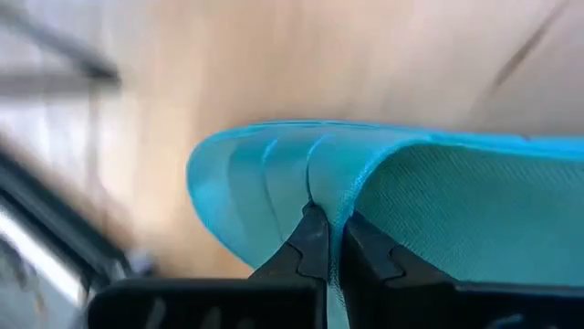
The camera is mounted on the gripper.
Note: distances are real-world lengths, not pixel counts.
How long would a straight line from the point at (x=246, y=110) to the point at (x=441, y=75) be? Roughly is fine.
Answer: roughly 4 in
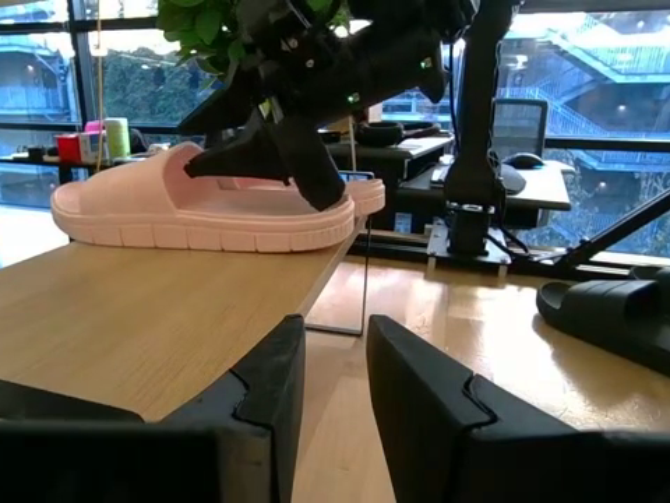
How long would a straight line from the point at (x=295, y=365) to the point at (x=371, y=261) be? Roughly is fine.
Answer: roughly 27 in
